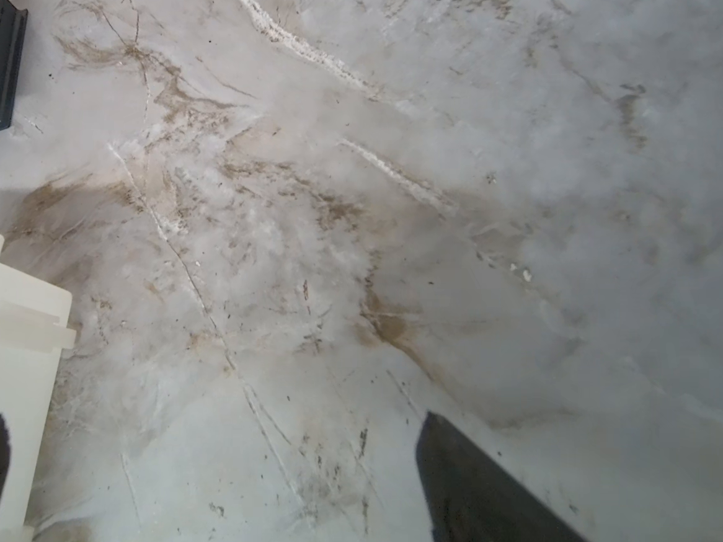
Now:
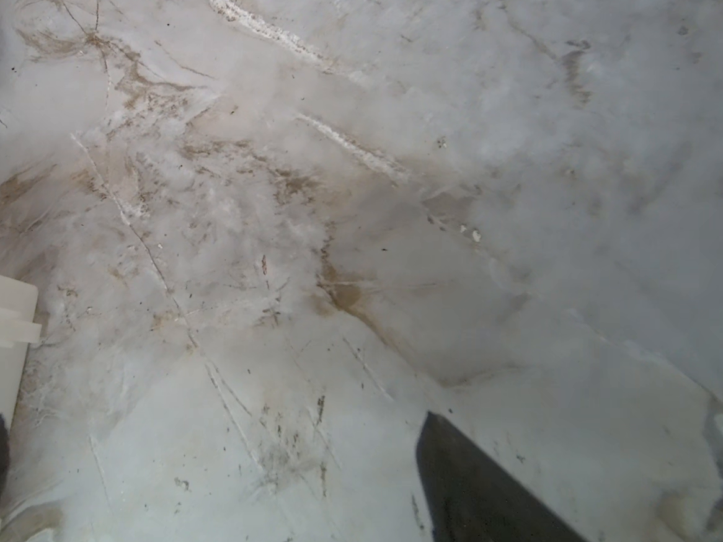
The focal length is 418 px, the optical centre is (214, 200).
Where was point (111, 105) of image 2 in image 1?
[150, 117]
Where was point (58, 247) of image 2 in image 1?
[93, 257]
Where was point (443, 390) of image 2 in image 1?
[491, 432]
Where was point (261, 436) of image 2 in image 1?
[300, 466]
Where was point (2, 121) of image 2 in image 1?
[37, 126]
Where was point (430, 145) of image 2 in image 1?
[479, 180]
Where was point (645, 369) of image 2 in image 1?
[705, 425]
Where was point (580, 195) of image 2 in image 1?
[635, 241]
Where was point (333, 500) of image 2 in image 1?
[376, 537]
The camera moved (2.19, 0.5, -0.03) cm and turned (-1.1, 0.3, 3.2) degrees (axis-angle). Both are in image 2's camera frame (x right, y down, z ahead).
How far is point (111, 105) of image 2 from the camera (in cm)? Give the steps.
Same point in image 1: (150, 117)
Lens distortion: small
Without the rotation = (150, 117) rotated by (1.1, -0.3, -3.2) degrees = (143, 112)
Disparity in x = 143 - 111 = 32 px
Pixels from centre = 143 - 214 = -71 px
Depth = (focal length * move right - pixels from centre * move ahead) / disparity = (418 * 2.19 - (-71) * (-0.03)) / 32 = (915.42 - 2.13) / 32 = 913.29 / 32 = 28.5 cm
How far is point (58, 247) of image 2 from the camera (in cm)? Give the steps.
Same point in image 1: (93, 257)
Lens distortion: small
Without the rotation = (93, 257) rotated by (1.1, -0.3, -3.2) degrees = (94, 256)
Disparity in x = 94 - 58 = 36 px
Pixels from centre = 94 - 214 = -120 px
Depth = (focal length * move right - pixels from centre * move ahead) / disparity = (418 * 2.19 - (-120) * (-0.03)) / 36 = (915.42 - 3.6) / 36 = 911.82 / 36 = 25.3 cm
